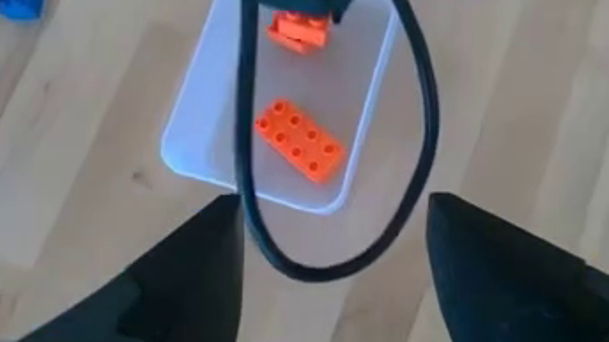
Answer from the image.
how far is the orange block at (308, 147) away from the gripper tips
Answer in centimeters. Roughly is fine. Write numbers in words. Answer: Thirty centimetres.
